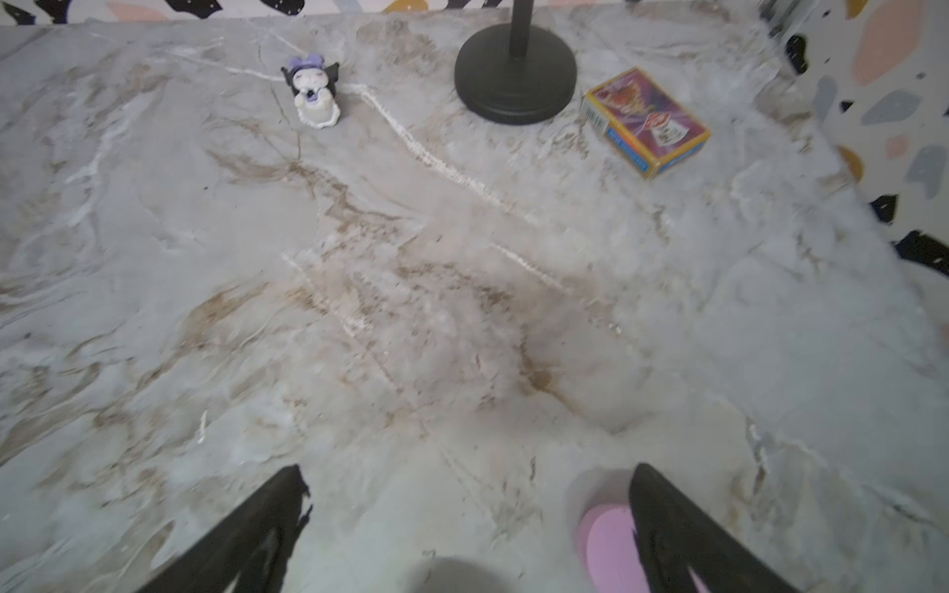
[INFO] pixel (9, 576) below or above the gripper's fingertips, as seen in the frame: below
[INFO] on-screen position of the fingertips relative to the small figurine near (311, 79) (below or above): below
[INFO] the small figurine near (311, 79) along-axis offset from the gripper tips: 26.6 cm
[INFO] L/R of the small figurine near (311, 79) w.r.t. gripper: left
